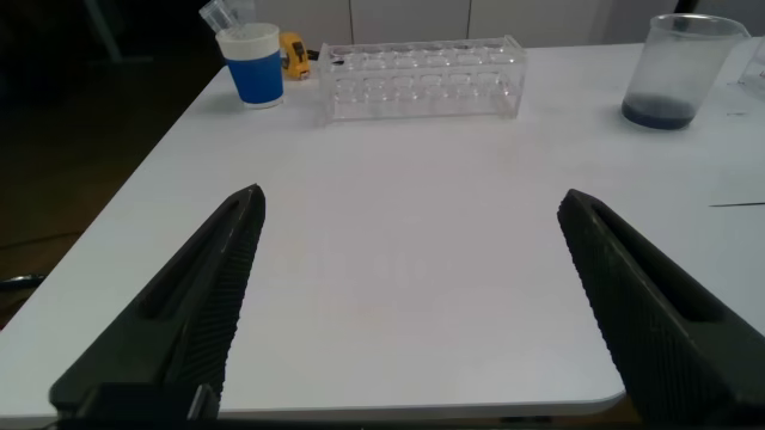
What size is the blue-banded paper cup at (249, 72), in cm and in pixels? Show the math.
Real span ≈ 10.6 cm
Edges: (247, 24), (252, 107)
Span in pixels = sqrt((252 - 247)^2 + (107 - 24)^2) = 83 px
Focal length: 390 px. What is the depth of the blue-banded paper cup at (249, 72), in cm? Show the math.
Distance from the camera = focal length * real span / span in pixels = 390 * 10.6 / 83 = 49.8 cm
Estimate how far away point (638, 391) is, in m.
0.080
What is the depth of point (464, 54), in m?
0.458
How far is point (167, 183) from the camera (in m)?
0.392
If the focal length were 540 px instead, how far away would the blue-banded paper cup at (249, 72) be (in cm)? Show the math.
Distance from the camera = focal length * real span / span in pixels = 540 * 10.6 / 83 = 69.0 cm
